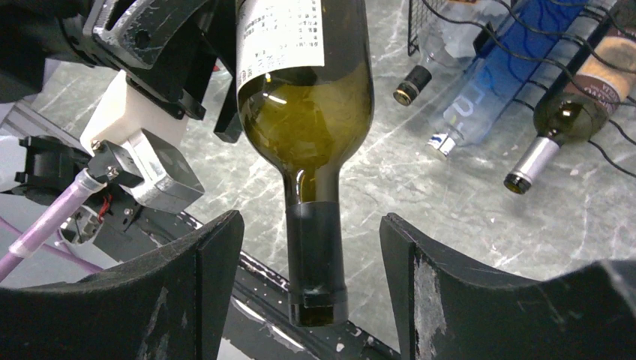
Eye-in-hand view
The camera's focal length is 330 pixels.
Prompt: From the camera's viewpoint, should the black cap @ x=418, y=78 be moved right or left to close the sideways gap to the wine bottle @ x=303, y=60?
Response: left

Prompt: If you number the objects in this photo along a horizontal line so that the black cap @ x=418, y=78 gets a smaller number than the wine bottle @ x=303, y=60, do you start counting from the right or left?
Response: right

